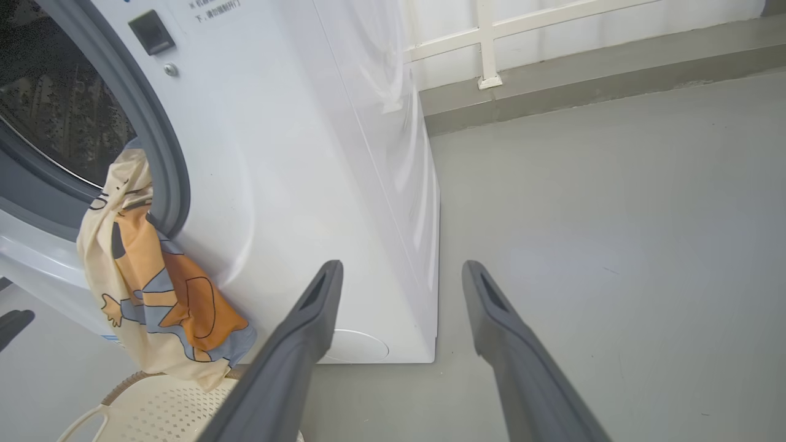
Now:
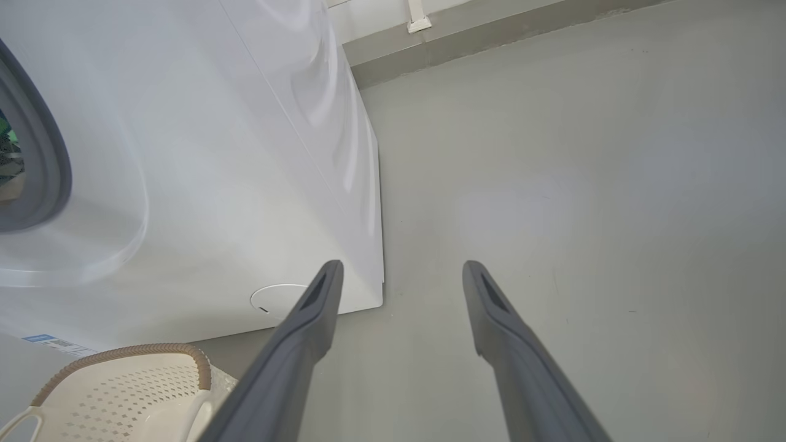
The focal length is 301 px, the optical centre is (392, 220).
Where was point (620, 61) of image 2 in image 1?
[701, 135]
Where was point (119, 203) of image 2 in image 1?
[222, 239]
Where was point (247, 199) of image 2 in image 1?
[337, 255]
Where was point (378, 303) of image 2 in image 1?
[430, 359]
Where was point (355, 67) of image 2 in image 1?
[427, 117]
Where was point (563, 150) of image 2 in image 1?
[636, 225]
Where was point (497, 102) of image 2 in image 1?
[565, 165]
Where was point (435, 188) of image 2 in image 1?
[496, 247]
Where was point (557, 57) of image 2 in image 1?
[631, 125]
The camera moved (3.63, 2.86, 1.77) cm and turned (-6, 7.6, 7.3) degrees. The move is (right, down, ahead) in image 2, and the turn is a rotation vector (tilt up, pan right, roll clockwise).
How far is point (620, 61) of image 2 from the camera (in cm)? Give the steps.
Match in image 1: (701, 135)
Lens distortion: too large to triangulate
Depth ≈ 61.2 cm
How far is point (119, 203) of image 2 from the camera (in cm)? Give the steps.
Match in image 1: (222, 239)
Lens distortion: too large to triangulate
Depth ≈ 25.7 cm
